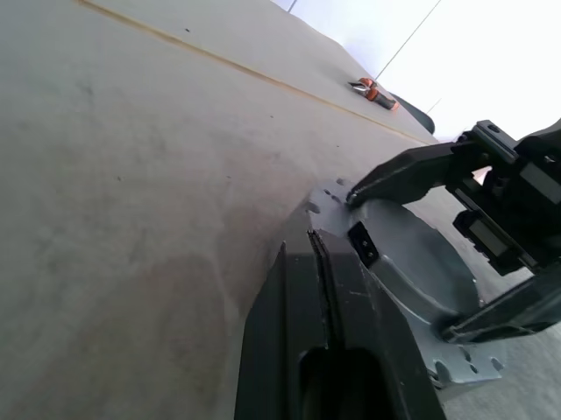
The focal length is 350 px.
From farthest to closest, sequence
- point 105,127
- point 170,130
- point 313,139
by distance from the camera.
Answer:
point 313,139 > point 170,130 > point 105,127

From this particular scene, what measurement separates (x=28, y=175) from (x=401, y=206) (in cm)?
14.6

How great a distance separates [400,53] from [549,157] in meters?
0.909

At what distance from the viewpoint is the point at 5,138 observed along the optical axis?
106 millimetres

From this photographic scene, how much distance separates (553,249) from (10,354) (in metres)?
0.186

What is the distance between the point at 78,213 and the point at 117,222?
0.44 inches

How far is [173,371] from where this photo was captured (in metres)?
0.087

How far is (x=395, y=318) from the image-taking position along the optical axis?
0.212 feet

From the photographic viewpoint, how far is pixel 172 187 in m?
0.135

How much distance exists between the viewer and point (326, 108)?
35.7cm

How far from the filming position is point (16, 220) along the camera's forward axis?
0.090 metres

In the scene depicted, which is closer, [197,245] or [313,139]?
[197,245]

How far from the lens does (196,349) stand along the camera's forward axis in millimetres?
95

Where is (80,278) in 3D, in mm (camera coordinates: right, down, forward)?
(-52, 18, 90)

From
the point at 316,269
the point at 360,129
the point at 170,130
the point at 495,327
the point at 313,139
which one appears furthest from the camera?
the point at 360,129

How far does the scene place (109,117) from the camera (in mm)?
141

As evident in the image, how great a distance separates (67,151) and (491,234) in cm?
18.3

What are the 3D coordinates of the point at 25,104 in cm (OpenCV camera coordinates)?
(-8.9, -3.8, 12.0)

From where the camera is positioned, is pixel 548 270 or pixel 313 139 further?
pixel 313 139

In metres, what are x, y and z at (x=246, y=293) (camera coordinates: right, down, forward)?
(-0.012, 0.029, 0.120)

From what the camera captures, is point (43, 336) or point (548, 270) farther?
point (548, 270)

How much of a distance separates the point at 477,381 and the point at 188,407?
89mm

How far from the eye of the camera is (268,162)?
0.648 ft
